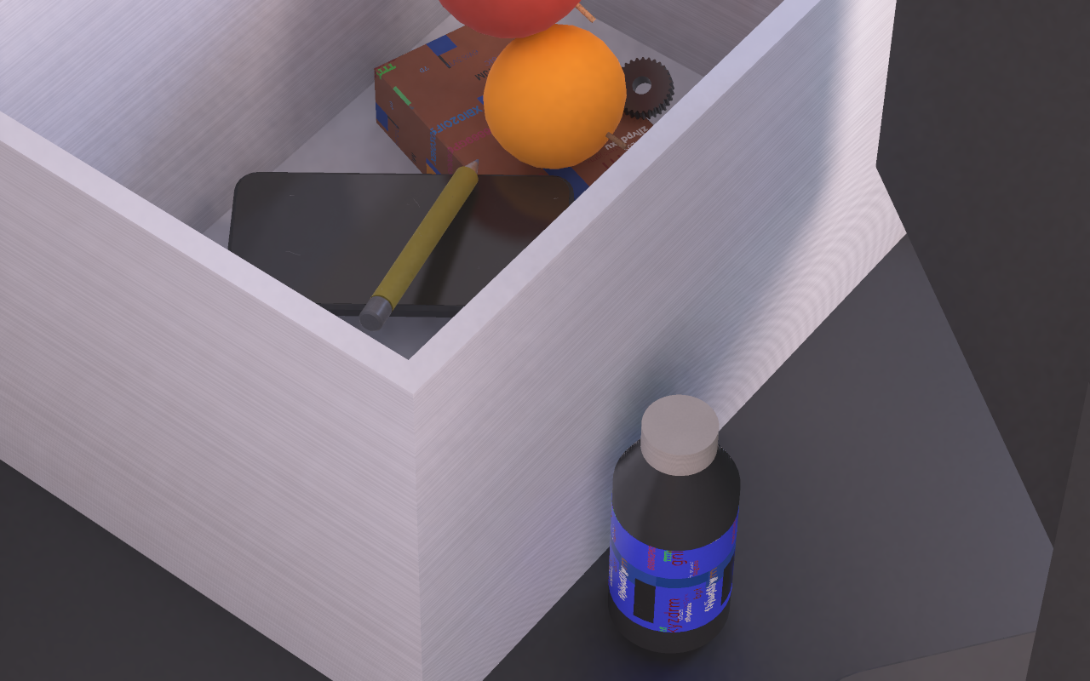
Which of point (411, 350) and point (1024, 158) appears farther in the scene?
point (411, 350)

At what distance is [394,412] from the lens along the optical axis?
1182 mm

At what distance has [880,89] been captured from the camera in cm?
139.6

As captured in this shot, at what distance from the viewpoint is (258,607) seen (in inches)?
53.28

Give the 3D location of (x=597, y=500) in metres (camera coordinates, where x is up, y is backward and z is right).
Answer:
(-0.065, -1.359, 0.021)

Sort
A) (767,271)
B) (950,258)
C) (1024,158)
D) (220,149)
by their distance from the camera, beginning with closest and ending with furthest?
(1024,158) < (950,258) < (767,271) < (220,149)

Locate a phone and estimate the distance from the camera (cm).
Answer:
(373, 225), 145.5 cm

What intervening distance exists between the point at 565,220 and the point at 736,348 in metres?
0.206

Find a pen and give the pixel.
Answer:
(419, 248)

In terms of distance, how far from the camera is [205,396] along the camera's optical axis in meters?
1.266

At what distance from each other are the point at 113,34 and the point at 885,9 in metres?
0.315

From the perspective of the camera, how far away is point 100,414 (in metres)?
1.334

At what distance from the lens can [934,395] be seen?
1451 mm

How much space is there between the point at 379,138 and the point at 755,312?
0.760ft

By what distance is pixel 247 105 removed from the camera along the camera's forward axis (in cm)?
148.2

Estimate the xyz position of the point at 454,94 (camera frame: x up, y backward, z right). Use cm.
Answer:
(11.2, -151.1, -4.1)

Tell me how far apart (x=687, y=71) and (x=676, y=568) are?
337 millimetres

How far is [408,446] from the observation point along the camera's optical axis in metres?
1.191

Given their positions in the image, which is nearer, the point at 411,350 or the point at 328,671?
the point at 328,671
